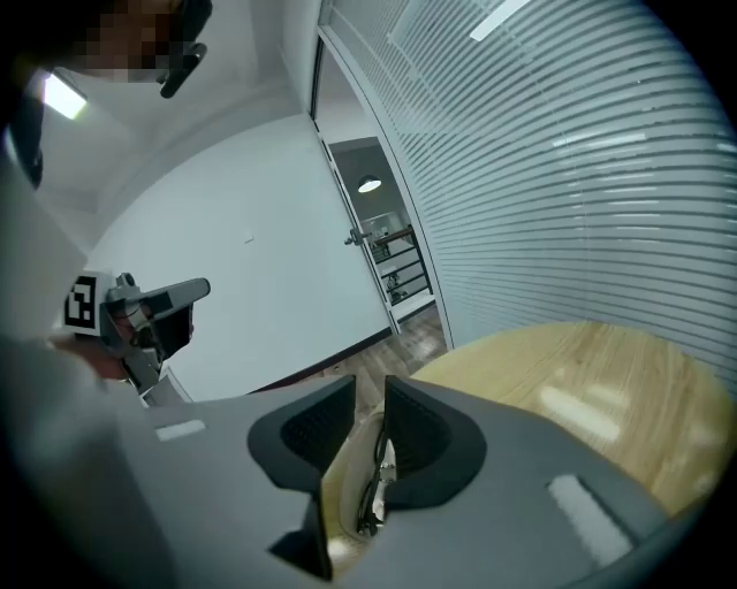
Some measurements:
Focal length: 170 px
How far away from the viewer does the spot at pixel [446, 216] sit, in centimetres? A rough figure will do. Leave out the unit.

57

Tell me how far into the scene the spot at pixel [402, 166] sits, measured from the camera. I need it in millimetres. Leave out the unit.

610

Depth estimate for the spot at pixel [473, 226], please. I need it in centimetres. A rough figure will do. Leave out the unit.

48

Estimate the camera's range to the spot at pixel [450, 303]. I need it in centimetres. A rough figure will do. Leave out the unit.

75

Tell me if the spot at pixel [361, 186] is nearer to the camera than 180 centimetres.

nope

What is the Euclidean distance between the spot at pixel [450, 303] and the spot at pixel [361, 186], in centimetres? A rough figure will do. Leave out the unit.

311

